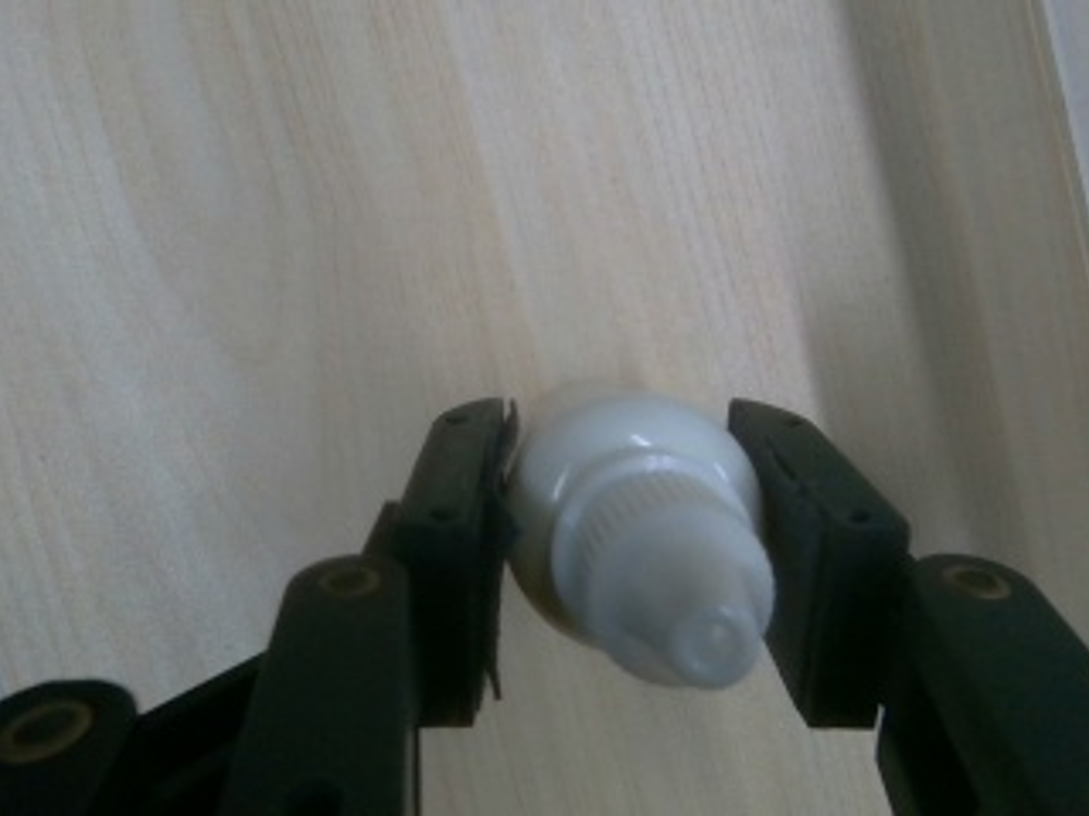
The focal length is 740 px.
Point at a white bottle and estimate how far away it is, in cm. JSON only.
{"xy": [641, 562], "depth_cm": 7.2}
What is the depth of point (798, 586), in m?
0.080
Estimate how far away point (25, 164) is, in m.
0.125
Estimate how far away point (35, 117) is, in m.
0.124
